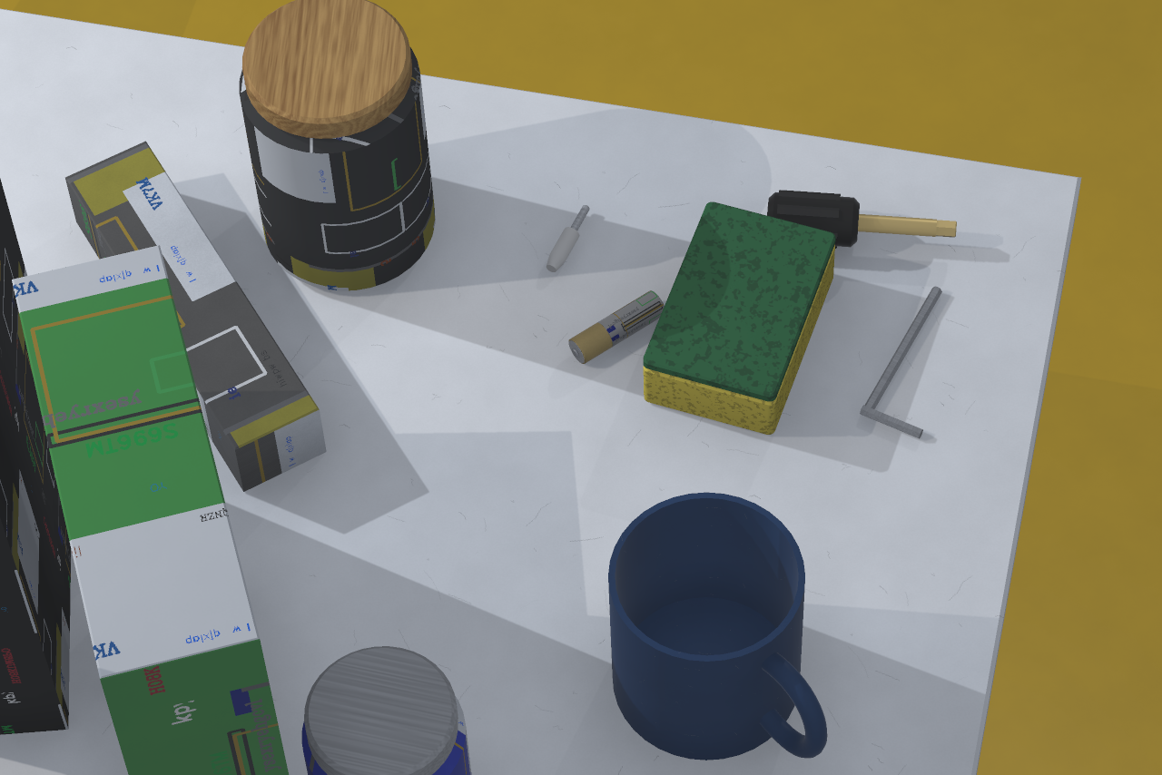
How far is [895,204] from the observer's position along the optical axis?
5.630 feet

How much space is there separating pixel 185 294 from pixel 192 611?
1.299 ft

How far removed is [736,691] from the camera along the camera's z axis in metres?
1.491

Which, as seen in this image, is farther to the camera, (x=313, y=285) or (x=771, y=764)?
(x=313, y=285)

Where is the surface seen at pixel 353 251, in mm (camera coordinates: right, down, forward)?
(-112, -67, 1661)

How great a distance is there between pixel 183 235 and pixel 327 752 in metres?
0.369

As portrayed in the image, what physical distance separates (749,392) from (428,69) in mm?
1129

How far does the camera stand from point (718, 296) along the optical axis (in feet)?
5.389

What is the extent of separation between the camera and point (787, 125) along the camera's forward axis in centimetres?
265.0

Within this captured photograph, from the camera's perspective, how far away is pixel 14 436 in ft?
4.789

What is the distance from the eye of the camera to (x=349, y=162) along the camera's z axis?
63.15 inches

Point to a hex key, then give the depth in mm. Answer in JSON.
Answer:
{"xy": [894, 367], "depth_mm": 1654}

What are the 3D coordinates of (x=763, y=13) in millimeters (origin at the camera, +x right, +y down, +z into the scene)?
(147, -302, 2716)

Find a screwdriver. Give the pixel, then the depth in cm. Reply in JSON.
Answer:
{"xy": [848, 217], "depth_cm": 168.1}

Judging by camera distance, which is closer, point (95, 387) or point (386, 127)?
point (95, 387)

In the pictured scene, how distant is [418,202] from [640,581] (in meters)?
0.242

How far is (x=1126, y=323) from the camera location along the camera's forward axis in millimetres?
2533

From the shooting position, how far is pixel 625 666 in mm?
1510

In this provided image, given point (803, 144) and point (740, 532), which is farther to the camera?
point (803, 144)
